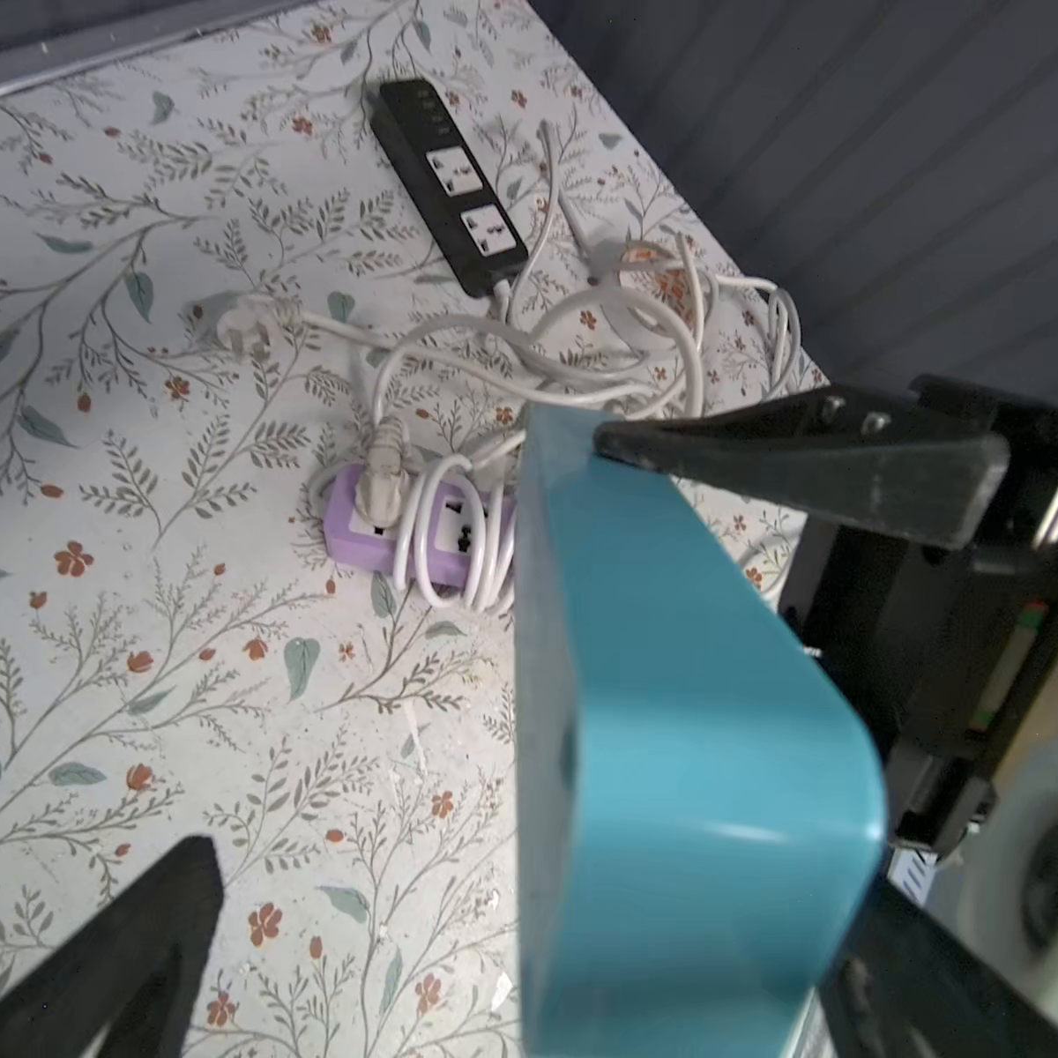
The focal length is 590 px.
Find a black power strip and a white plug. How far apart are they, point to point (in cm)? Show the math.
Black power strip: pixel (465, 201), depth ≈ 44.3 cm
White plug: pixel (243, 324), depth ≈ 35.2 cm
Gap in the image plane ≈ 17.1 cm
Depth gap = 44.3 - 35.2 = 9.1 cm
Distance = √(gap in the image plane² + depth gap²) = √(17.1² + 9.1²) = 19.4 cm
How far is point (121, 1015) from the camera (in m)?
0.078
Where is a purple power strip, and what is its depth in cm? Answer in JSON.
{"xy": [367, 540], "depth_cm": 33.7}
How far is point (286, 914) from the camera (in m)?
0.306
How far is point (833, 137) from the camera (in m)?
0.532
